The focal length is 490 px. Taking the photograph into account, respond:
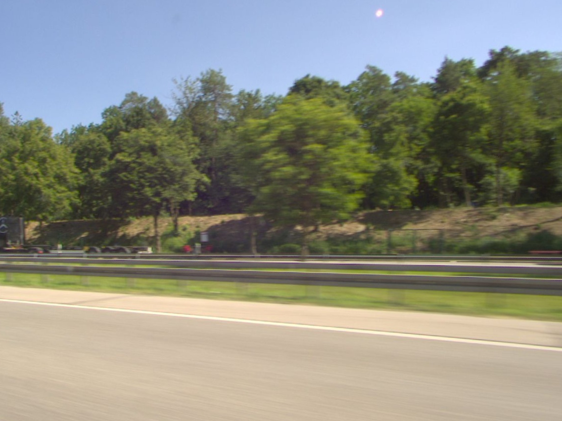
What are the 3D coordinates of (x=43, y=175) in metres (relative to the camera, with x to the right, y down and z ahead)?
(-23.21, -3.38, 45.16)

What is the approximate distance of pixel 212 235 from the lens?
51658 millimetres

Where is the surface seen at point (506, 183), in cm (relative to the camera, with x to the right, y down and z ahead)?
(2535, -284, 5923)

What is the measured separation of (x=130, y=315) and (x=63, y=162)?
4353 centimetres

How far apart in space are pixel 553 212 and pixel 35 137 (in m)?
49.6

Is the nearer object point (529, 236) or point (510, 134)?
point (529, 236)

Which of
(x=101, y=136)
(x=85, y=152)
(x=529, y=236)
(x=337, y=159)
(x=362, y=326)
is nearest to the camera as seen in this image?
(x=362, y=326)

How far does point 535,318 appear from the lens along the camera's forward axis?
31.7ft

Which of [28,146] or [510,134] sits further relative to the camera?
[510,134]

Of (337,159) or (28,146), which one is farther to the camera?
(28,146)

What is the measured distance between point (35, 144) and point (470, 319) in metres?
46.3

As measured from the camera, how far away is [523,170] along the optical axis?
59329 mm

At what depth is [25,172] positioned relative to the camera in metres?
45.0

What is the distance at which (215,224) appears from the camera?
177 feet

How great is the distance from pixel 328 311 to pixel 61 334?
5535mm

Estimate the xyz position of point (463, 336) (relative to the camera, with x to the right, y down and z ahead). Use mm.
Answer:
(2832, 1909, 7957)

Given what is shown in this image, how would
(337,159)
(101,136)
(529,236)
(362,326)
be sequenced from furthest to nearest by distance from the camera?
(101,136) → (529,236) → (337,159) → (362,326)

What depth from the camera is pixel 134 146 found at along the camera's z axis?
149 ft

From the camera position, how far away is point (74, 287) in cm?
1463

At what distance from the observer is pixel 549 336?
318 inches

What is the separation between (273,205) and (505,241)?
24.6 m

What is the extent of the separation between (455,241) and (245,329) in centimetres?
4001

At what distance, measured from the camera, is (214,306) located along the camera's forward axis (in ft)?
36.3
